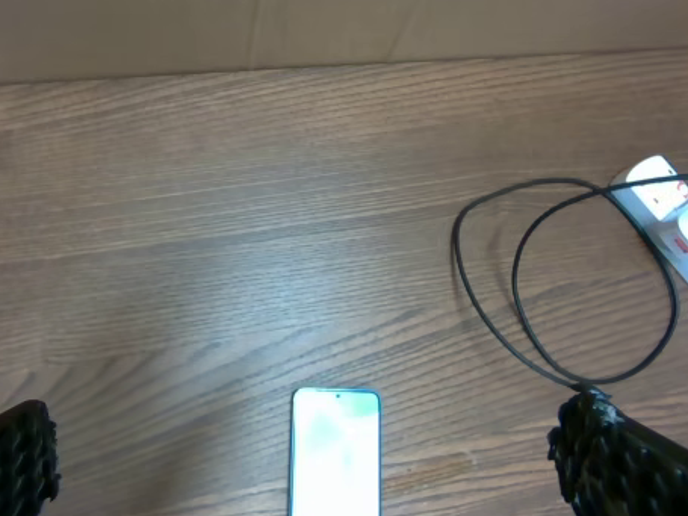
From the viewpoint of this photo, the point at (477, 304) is 481 mm away.
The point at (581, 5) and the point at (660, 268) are 282 mm apart.
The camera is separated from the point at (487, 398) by 466 mm.
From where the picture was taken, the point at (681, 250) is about 528 mm away.
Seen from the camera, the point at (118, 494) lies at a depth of 363 mm.
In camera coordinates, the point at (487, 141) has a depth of 533 mm.
